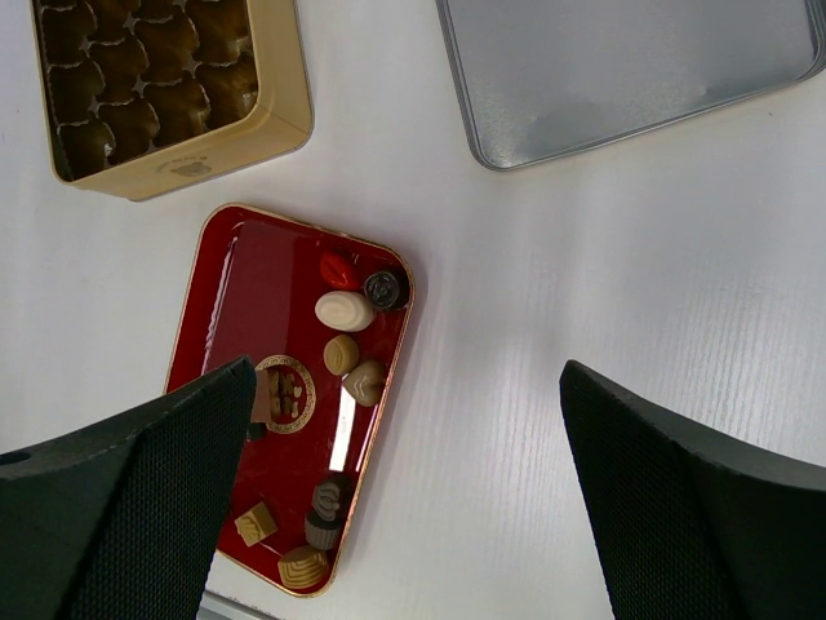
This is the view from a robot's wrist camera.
Operator: Which side edge of the image, right or left, would the gold box located at (276, 125) reach first if pushed sideways along the shortest route out?
Robot: Left
Operator: Does a rightward nudge carry the gold box located at (276, 125) toward the centre or away from the centre of the image?
Robot: Toward the centre
Operator: Pushing the red tray located at (256, 284) leftward: does that bring it nearer the image centre?
Robot: No
